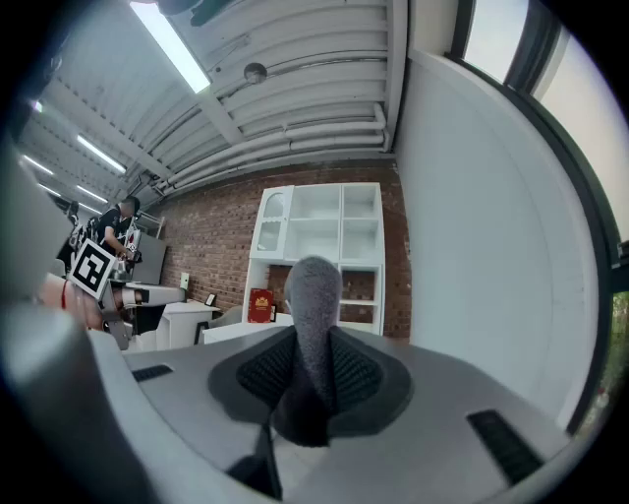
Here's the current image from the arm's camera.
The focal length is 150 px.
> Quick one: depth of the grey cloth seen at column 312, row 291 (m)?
Roughly 0.11 metres.
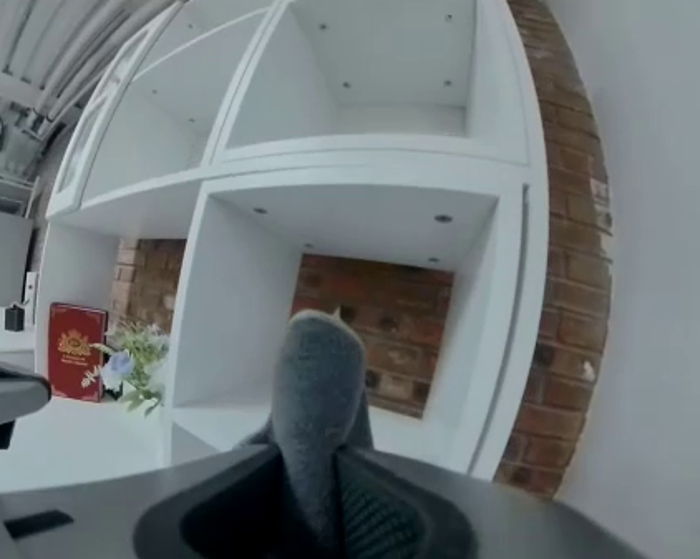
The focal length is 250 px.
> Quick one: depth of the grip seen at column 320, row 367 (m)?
Roughly 0.11 metres.
